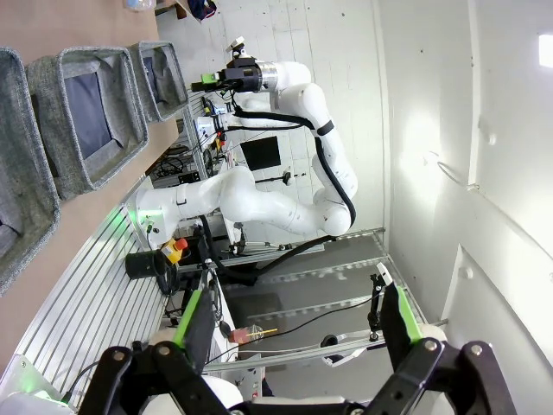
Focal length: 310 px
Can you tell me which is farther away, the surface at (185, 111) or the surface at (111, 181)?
surface at (185, 111)
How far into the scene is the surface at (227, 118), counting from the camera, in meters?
2.13
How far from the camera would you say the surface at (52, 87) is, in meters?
0.32
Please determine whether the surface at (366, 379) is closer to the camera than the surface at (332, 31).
yes
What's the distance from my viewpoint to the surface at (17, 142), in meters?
0.27
